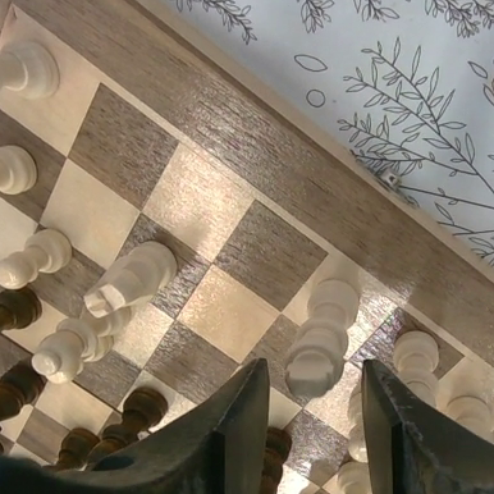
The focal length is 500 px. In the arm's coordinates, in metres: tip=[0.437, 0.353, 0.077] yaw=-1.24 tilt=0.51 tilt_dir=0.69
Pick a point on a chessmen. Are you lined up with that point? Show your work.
Chessmen: at (14, 309)
Spot straight below the gripper: (311, 372)
Error right in the image ≈ -0.121 m
Error up in the image ≈ 0.001 m
Image right, in the arm's axes = (cos(yaw), sin(yaw)) = (cos(-1.24), sin(-1.24)) = (0.325, -0.946)
Image up, in the arm's axes = (-sin(yaw), cos(yaw)) = (0.946, 0.325)
Move = error right · image right + error up · image up = -0.121 · (0.325, -0.946) + 0.001 · (0.946, 0.325) = (-0.038, 0.115) m
Goal = tip + move = (0.437, 0.353) + (-0.038, 0.115) = (0.399, 0.468) m
Distance to move = √((-0.038)² + 0.115²) = 0.121 m
Lined up (within 0.02 m)? 0.121 ≥ 0.02, so no
